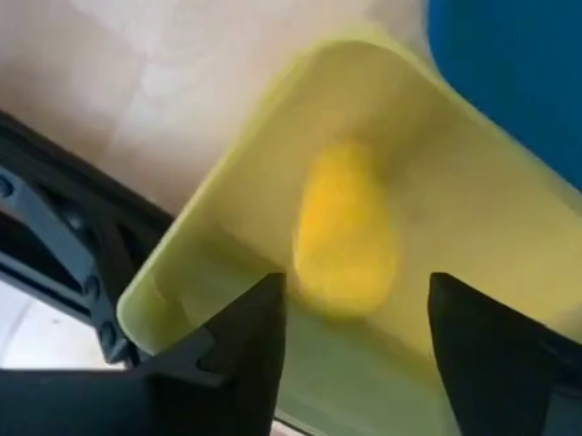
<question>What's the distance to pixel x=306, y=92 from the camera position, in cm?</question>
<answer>Around 15.9 cm.</answer>
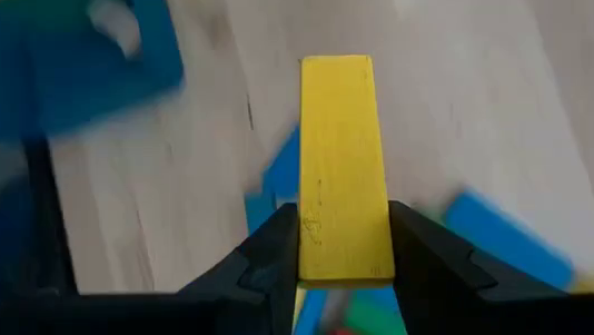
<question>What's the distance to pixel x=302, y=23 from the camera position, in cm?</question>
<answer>Around 31.9 cm.</answer>
